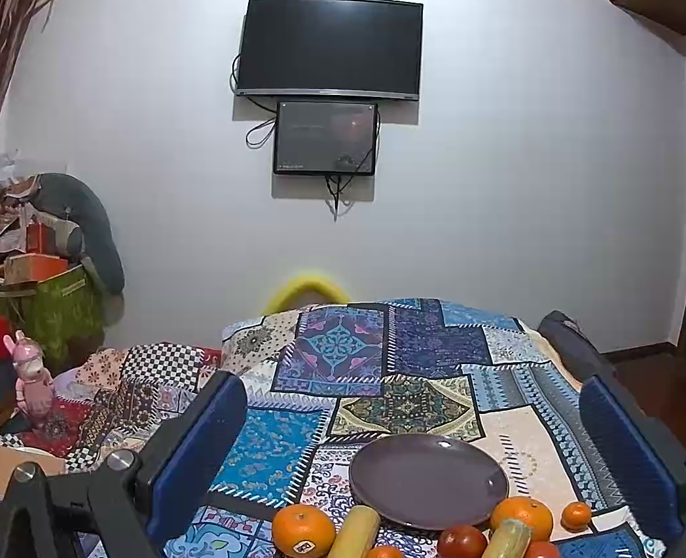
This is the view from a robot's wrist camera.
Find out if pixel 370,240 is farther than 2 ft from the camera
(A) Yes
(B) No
(A)
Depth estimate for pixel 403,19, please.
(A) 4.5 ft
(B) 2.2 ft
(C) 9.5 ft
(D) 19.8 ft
(A)
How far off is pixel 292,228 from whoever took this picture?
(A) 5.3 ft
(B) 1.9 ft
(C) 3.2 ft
(A)
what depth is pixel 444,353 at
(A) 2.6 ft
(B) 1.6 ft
(A)
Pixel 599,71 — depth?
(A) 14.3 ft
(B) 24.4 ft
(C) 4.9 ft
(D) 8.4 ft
(C)
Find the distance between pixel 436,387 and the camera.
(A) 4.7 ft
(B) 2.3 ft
(B)
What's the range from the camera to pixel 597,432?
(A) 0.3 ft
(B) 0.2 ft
(A)
